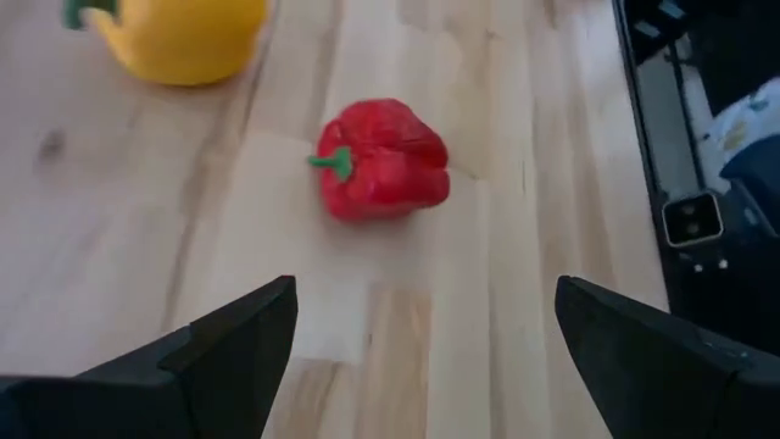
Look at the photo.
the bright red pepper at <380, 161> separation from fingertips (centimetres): 10
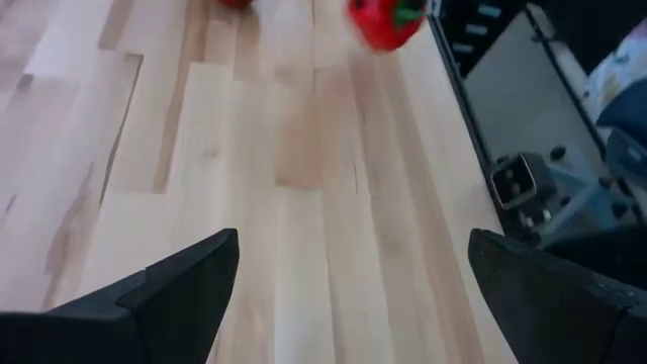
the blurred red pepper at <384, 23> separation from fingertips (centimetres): 26
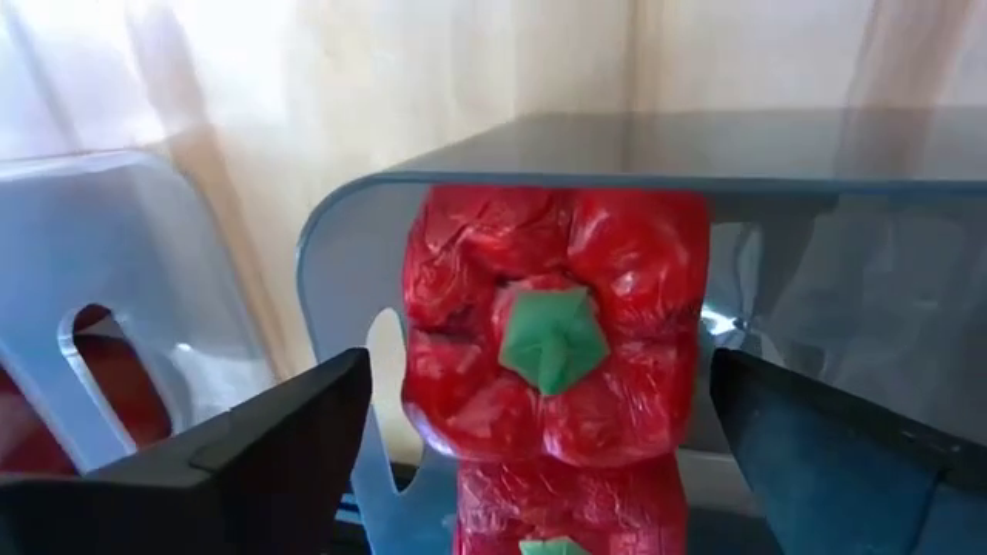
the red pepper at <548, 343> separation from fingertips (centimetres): 2
